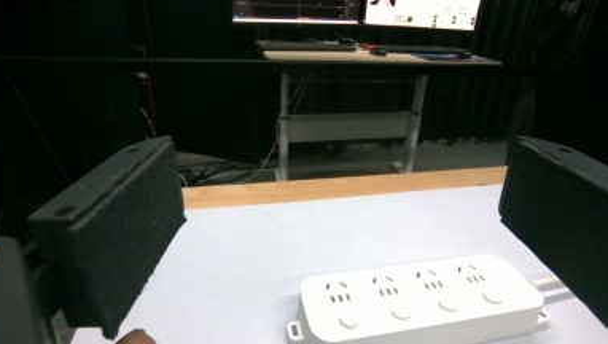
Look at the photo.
Operator: which is deeper point (x=268, y=115) or point (x=403, y=69)
Robot: point (x=268, y=115)
Operator: Next: depth of point (x=177, y=128) minus depth of point (x=77, y=48). Answer in centimetres. Just the number.
Robot: 90
Operator: Pick the farther one: point (x=557, y=101) or point (x=449, y=242).
Robot: point (x=557, y=101)
